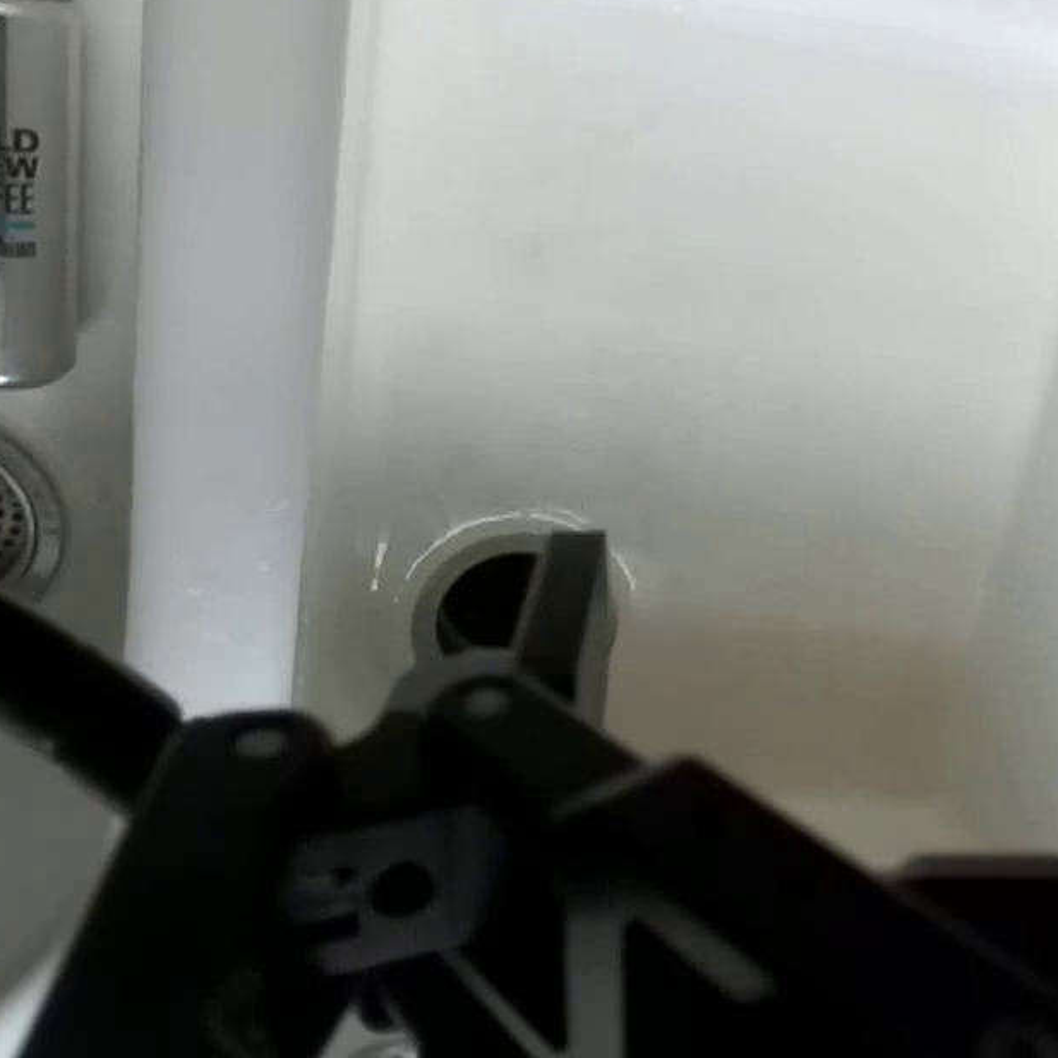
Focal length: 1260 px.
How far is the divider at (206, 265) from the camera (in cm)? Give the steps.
Physical size ≈ 6.0 cm
Edge pixels: (140, 264), (326, 269)
Apparent size = √((326 − 140)² + (269 − 264)²) = 186 px
Distance = focal length × physical size / apparent size = 1260 × 6.0 / 186 = 40.6 cm
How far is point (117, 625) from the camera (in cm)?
59.1
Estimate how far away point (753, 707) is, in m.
0.76
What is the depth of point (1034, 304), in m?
0.71
